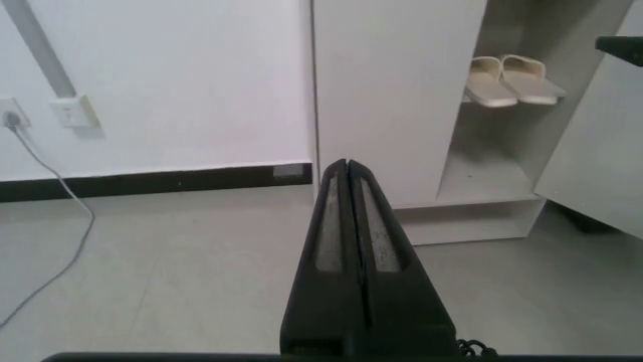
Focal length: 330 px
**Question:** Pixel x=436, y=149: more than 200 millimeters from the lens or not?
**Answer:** Yes

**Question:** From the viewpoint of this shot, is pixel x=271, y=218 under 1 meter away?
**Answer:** Yes

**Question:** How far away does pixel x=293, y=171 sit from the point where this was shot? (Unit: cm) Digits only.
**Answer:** 79.7

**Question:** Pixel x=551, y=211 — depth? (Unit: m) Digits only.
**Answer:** 0.730

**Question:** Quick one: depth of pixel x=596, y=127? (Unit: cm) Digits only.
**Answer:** 47.9

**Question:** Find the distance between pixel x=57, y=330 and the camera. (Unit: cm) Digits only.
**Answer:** 56.5

